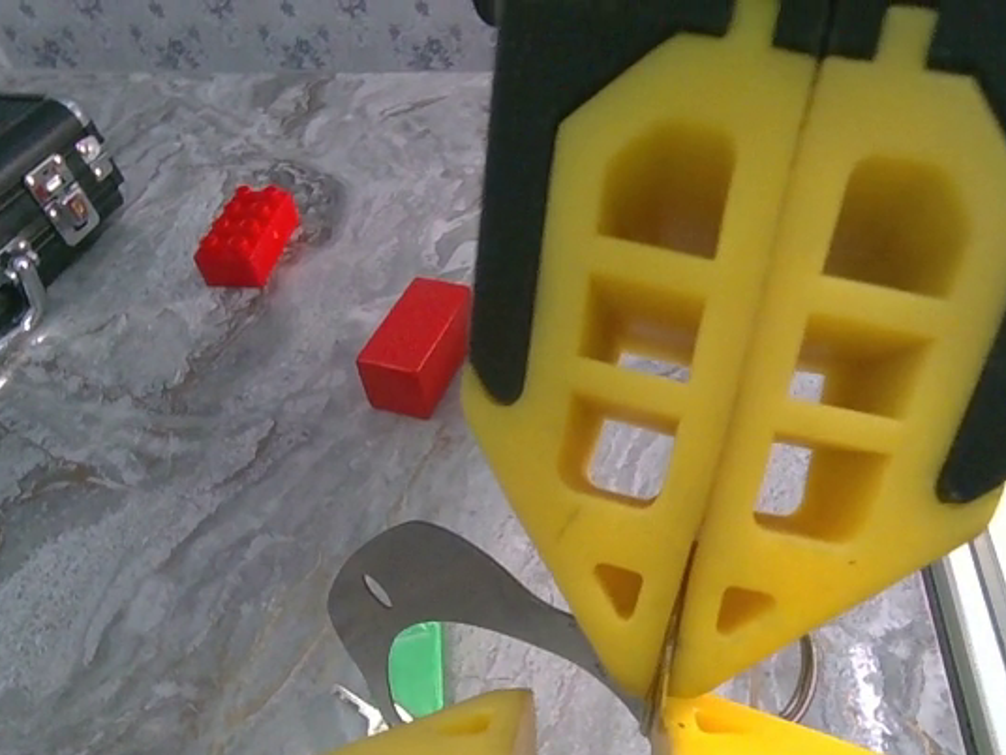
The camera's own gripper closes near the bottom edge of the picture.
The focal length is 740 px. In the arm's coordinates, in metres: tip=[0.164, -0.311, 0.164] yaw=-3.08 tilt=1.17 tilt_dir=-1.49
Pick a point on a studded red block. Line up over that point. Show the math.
Studded red block: pixel (241, 248)
Where the gripper would land: (588, 729)
Error right in the picture ≈ -0.186 m
Error up in the picture ≈ 0.292 m
Picture right, in the arm's axes = (cos(yaw), sin(yaw)) = (cos(-3.08), sin(-3.08)) = (-0.998, -0.062)
Picture up, in the arm's axes = (-sin(yaw), cos(yaw)) = (0.062, -0.998)
Move = error right * picture right + error up * picture up = -0.186 * (-0.998, -0.062) + 0.292 * (0.062, -0.998) = (0.204, -0.280) m
Goal = tip + move = (0.164, -0.311) + (0.204, -0.280) = (0.368, -0.591) m
Distance to move = sqrt(0.204^2 + (-0.280)^2) = 0.346 m
Lined up already (within 0.02 m)? 0.346 >= 0.02, so no
